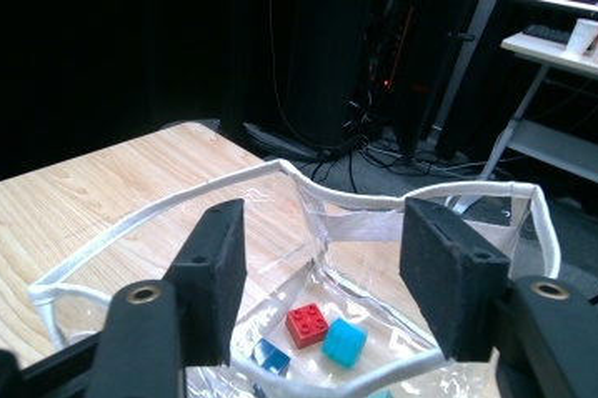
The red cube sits 339 millimeters from the camera.
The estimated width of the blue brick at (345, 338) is 33 millimeters.
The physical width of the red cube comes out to 33 millimeters.
